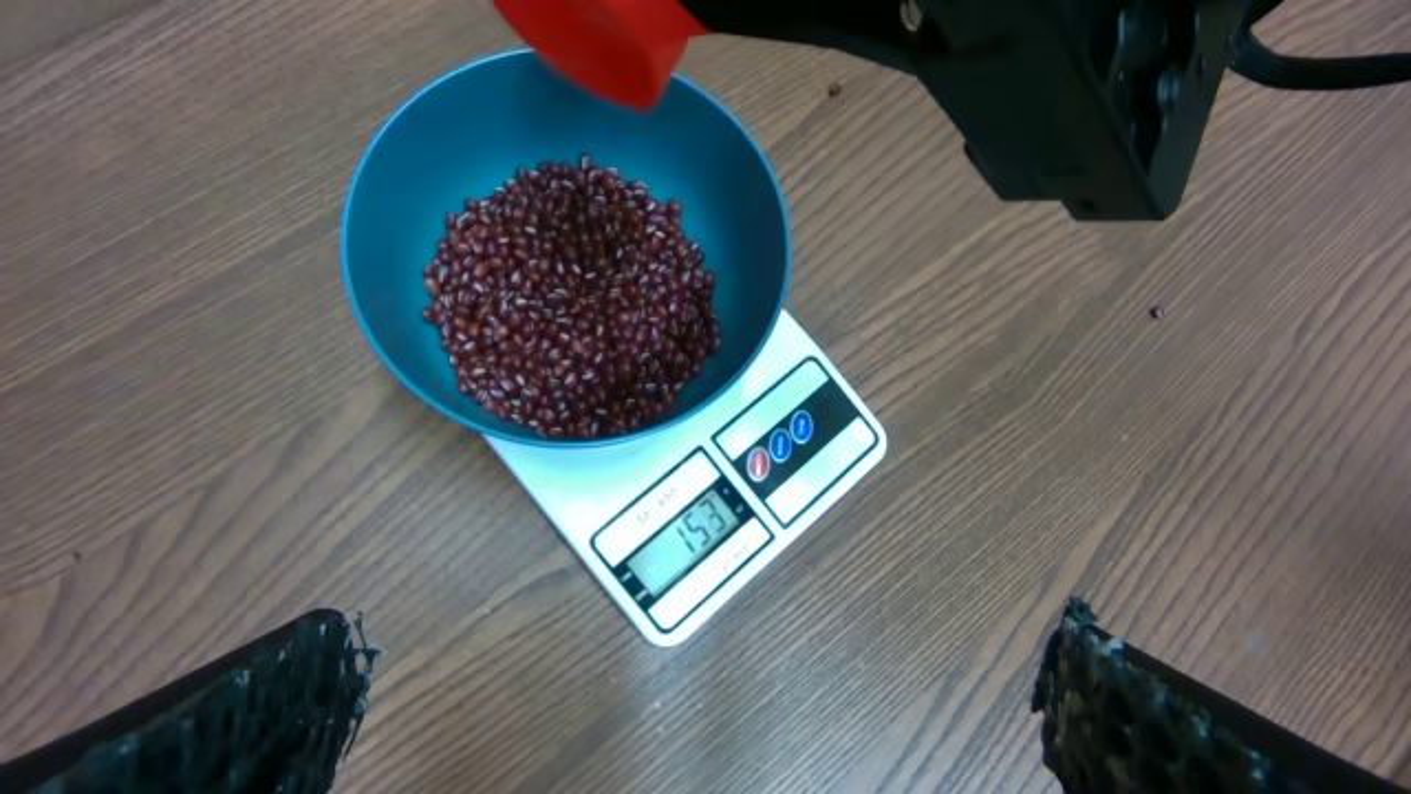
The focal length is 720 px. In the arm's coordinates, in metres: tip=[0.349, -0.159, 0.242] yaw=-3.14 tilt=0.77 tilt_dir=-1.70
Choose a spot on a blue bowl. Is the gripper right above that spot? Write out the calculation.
Blue bowl: at (501, 117)
Spot straight below the gripper: (636, 635)
Gap right in the image ≈ -0.070 m
Gap up in the image ≈ 0.213 m
Image right, in the arm's axes = (cos(yaw), sin(yaw)) = (cos(-3.14), sin(-3.14)) = (-1.000, -0.002)
Image up, in the arm's axes = (-sin(yaw), cos(yaw)) = (0.002, -1.000)
Move = gap right · image right + gap up · image up = -0.070 · (-1.000, -0.002) + 0.213 · (0.002, -1.000) = (0.070, -0.213) m
Target = tip + move = (0.349, -0.159) + (0.070, -0.213) = (0.419, -0.372) m
Distance to move = √(0.070² + (-0.213)²) = 0.224 m
Lined up (within 0.02 m)? 0.224 ≥ 0.02, so no
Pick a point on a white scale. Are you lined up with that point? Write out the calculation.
White scale: at (677, 508)
Spot straight below the gripper: (636, 635)
Gap right in the image ≈ 0.016 m
Gap up in the image ≈ 0.056 m
Image right, in the arm's axes = (cos(yaw), sin(yaw)) = (cos(-3.14), sin(-3.14)) = (-1.000, -0.002)
Image up, in the arm's axes = (-sin(yaw), cos(yaw)) = (0.002, -1.000)
Move = gap right · image right + gap up · image up = 0.016 · (-1.000, -0.002) + 0.056 · (0.002, -1.000) = (-0.016, -0.056) m
Target = tip + move = (0.349, -0.159) + (-0.016, -0.056) = (0.333, -0.215) m
Distance to move = √((-0.016)² + (-0.056)²) = 0.058 m
Lined up (within 0.02 m)? 0.058 ≥ 0.02, so no
